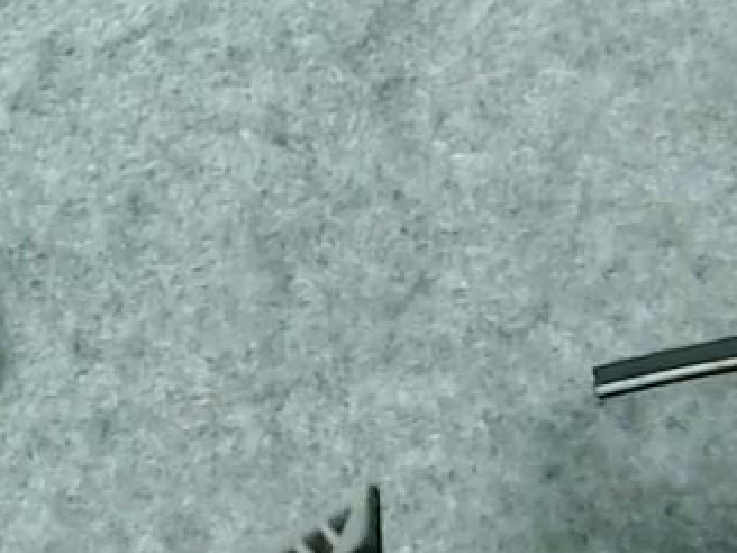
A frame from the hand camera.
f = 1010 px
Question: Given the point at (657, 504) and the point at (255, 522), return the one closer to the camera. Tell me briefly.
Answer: Should be the point at (657, 504).

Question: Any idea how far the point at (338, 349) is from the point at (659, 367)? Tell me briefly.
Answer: Best guess: 5.7 cm.

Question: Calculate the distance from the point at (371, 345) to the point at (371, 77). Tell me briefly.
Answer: Close to 5.4 cm.

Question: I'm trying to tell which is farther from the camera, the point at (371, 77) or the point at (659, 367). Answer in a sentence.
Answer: The point at (371, 77), it's more distant.

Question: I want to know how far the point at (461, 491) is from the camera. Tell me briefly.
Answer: About 16.4 cm from the camera.

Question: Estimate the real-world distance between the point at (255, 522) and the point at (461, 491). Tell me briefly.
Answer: Straight line: 3.7 cm.

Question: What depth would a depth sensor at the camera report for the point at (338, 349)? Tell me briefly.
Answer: 18.2 cm or so.

